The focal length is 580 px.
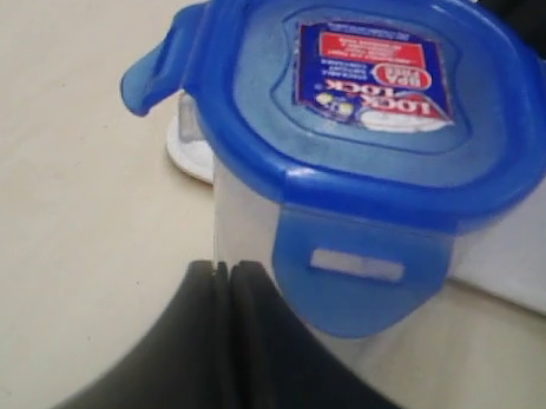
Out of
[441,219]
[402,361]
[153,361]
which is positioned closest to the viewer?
[153,361]

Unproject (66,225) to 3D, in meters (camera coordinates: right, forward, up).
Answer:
(-0.112, 0.311, -0.012)

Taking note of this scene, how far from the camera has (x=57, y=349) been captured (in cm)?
27.0

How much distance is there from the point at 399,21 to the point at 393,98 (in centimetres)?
3.2

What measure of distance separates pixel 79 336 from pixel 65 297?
0.074ft

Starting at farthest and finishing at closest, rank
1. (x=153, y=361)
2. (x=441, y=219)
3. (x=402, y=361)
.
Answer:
1. (x=402, y=361)
2. (x=441, y=219)
3. (x=153, y=361)

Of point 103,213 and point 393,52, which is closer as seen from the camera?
point 393,52

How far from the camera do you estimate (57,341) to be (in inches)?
10.73

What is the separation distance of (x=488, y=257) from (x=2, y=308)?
0.253m

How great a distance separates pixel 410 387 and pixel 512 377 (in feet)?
0.163

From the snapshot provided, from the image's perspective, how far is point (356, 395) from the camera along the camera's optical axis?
71 millimetres

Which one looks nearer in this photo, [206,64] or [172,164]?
[206,64]

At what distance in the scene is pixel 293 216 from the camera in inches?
5.05

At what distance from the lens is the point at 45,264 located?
0.296 meters

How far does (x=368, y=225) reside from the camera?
5.07 inches

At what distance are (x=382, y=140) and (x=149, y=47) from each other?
0.313 metres

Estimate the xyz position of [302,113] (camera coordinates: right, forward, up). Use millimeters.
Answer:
(7, 134, 21)

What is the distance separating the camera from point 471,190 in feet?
0.417

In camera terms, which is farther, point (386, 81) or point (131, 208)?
point (131, 208)

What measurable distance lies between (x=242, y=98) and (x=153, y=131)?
235mm

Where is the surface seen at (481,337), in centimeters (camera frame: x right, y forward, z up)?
(10.2, 29.9, -6.5)

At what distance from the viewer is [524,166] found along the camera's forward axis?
13.3 cm

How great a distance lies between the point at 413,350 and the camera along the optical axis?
0.954 ft
